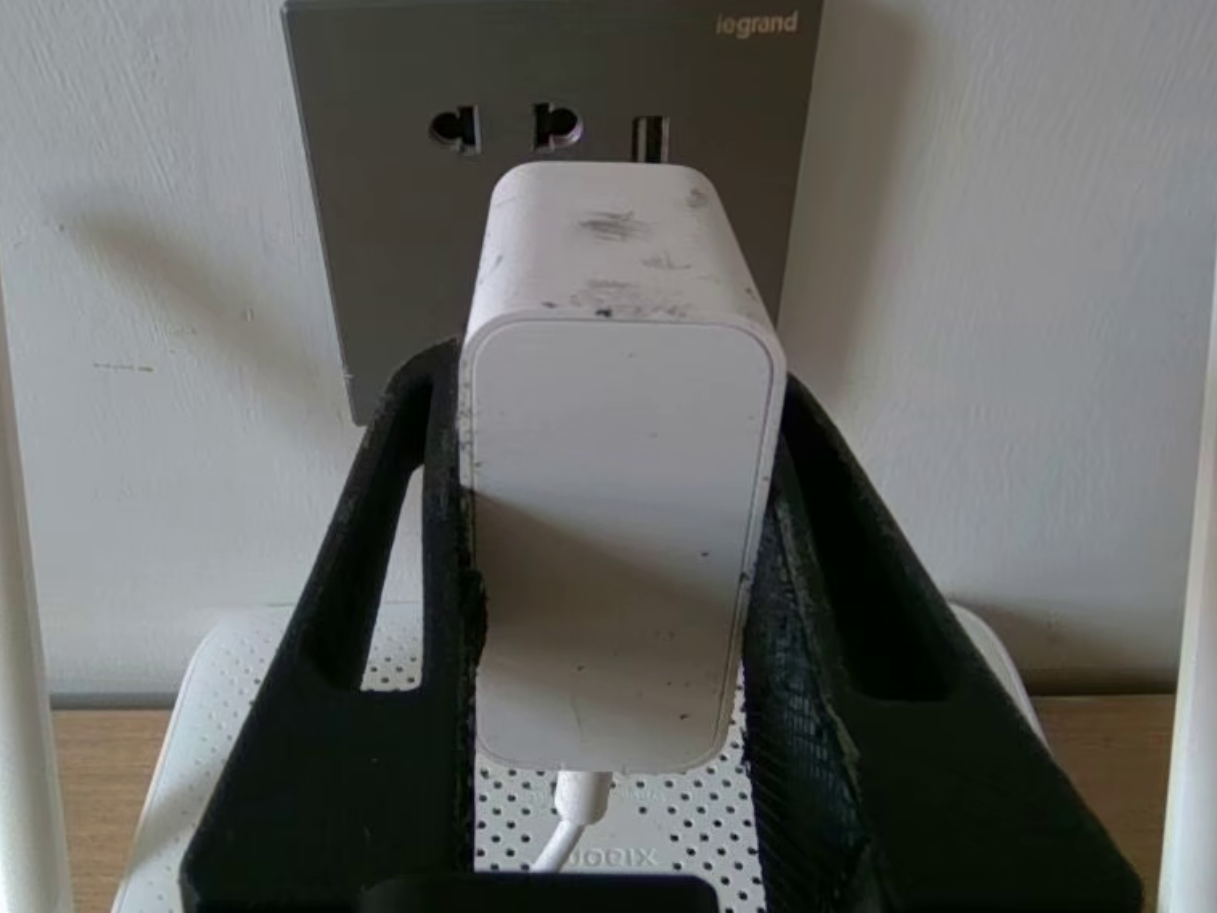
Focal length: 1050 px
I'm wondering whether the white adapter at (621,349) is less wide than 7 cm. Yes
